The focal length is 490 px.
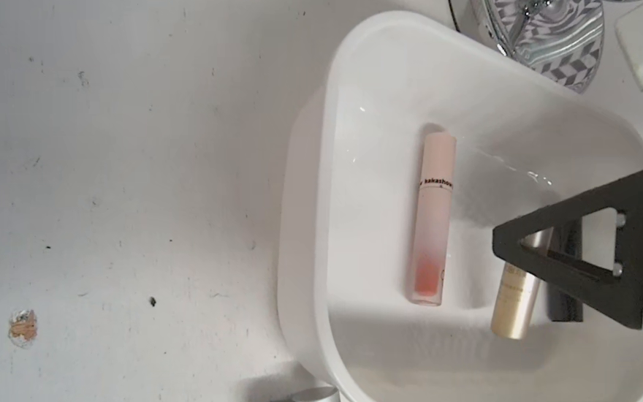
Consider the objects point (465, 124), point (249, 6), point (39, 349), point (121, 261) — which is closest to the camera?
point (39, 349)

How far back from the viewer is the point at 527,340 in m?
0.326

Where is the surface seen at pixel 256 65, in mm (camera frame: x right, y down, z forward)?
(-32, -64, 265)

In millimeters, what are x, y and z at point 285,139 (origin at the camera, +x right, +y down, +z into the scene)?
(-18, -29, 265)

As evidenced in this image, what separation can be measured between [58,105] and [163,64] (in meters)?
0.051

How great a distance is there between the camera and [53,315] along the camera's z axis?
0.198m

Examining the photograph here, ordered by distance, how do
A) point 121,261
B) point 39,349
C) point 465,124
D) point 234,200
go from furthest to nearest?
point 465,124 → point 234,200 → point 121,261 → point 39,349

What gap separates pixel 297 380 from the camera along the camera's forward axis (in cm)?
24.4

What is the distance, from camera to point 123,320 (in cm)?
21.0

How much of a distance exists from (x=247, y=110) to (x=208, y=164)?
3.5cm

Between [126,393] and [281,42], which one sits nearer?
[126,393]

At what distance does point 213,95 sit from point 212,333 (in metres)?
0.110

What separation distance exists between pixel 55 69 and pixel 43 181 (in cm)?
4.6

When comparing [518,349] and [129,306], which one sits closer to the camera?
[129,306]

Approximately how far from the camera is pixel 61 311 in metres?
0.200

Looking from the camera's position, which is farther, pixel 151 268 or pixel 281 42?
pixel 281 42

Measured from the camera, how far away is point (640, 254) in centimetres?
21.6

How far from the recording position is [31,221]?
202mm

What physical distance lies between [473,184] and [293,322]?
0.553ft

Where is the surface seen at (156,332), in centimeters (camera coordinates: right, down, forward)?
(-7.3, 5.7, 21.5)

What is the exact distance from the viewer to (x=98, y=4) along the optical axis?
232 mm

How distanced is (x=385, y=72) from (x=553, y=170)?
0.169 metres

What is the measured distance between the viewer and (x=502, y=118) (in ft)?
0.992
